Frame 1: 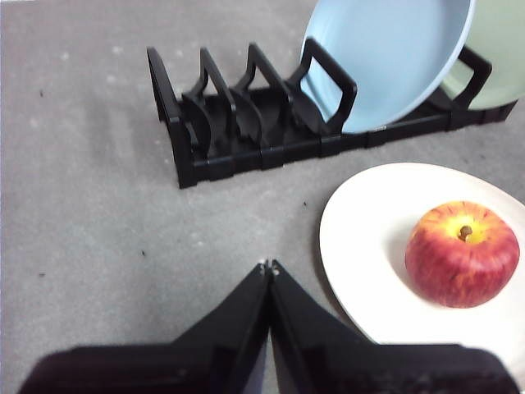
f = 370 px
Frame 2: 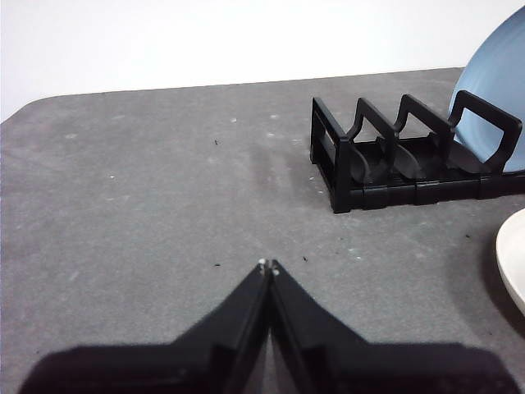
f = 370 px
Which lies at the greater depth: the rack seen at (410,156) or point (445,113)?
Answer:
Point (445,113) is further.
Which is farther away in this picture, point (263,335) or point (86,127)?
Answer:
Point (86,127) is the more distant one.
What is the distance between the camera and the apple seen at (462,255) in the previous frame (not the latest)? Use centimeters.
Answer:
Depth: 24.2 cm.
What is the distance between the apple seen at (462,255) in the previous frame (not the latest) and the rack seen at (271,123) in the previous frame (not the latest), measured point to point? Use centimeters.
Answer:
Looks like 22.4 cm.
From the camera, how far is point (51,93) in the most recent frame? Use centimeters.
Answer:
Close to 70.9 cm.
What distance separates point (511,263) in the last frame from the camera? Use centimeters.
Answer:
The camera is 26.8 cm from point (511,263) in the last frame.
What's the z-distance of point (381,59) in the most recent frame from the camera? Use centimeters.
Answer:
76.1 cm or so.
